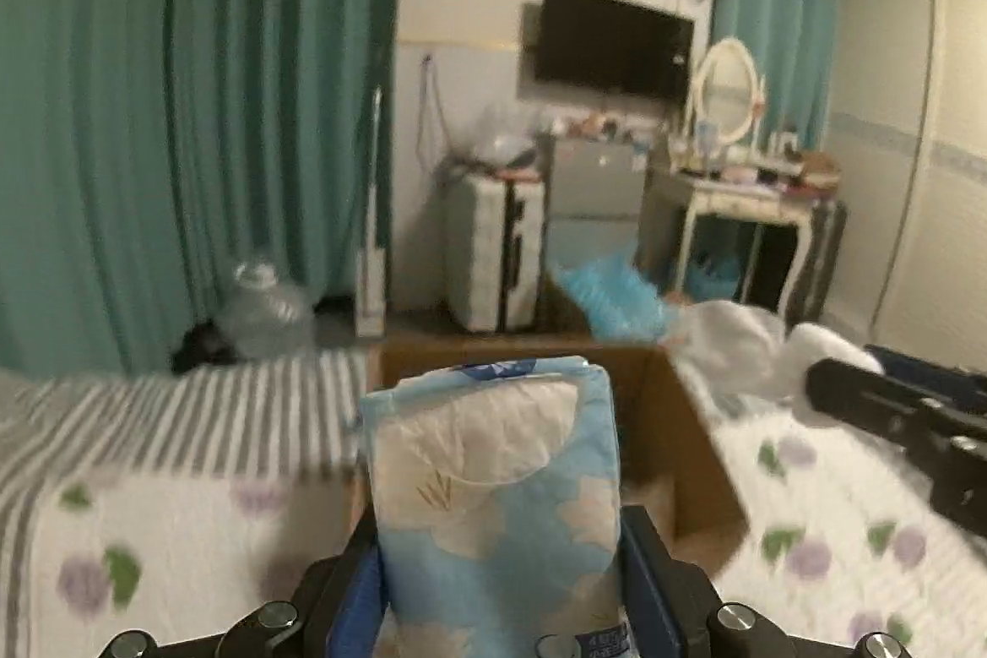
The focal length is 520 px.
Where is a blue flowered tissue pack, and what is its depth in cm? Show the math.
Pixel: (499, 535)
Endpoints: (380, 549), (619, 513)
Apparent size = √((619 - 380)² + (549 - 513)²) = 242 px
True size ≈ 5.0 cm
Distance from the camera = focal length × true size / apparent size = 520 × 5.0 / 242 = 10.7 cm
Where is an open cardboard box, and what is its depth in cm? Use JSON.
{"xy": [684, 443], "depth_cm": 34.7}
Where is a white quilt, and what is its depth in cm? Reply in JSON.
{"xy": [186, 535], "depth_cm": 30.1}
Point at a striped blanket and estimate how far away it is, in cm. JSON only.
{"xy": [86, 408], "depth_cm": 40.8}
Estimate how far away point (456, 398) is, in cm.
10.3
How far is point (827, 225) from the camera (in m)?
2.068
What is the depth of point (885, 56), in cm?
166.9
